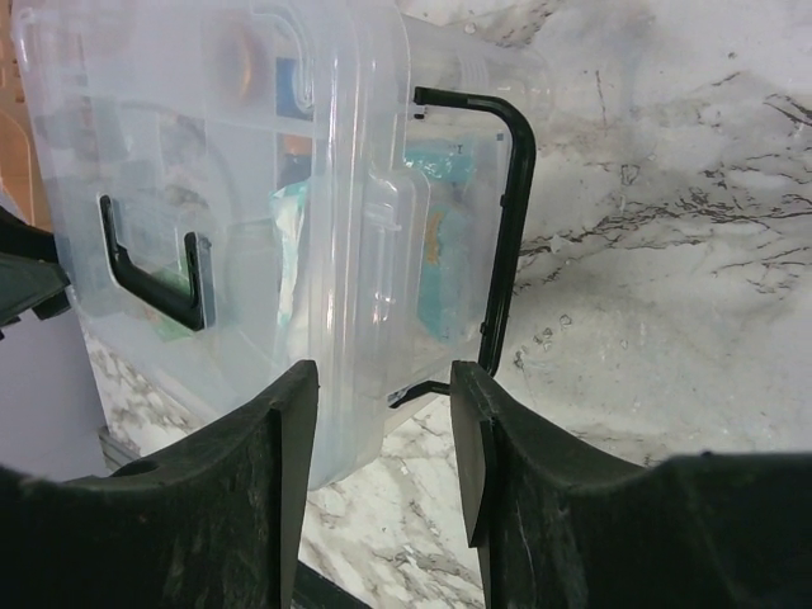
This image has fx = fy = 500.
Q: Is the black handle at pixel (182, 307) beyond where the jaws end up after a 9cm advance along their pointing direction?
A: nope
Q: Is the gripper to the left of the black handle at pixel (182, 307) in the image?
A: nope
